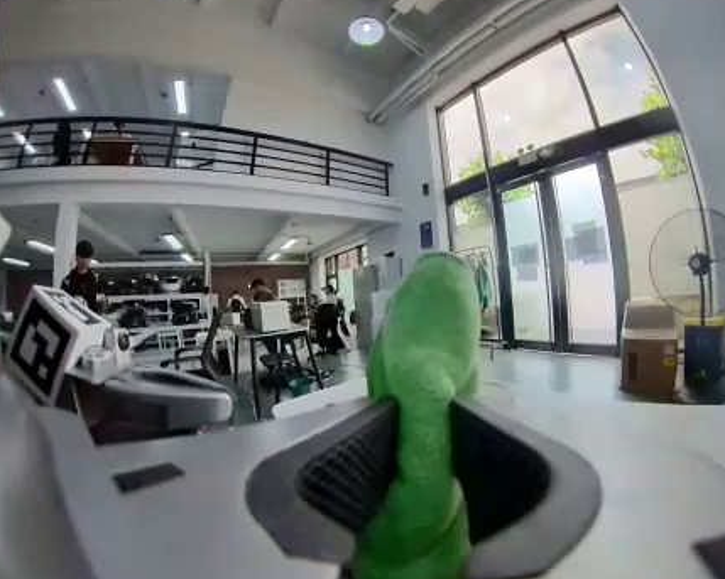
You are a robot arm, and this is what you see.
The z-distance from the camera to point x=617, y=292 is 191 centimeters.
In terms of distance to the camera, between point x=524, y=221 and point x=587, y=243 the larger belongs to point x=524, y=221.
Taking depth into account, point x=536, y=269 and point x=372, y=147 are 400 centimeters apart.
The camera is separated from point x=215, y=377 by 186 centimeters.
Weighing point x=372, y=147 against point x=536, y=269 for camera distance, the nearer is point x=536, y=269.
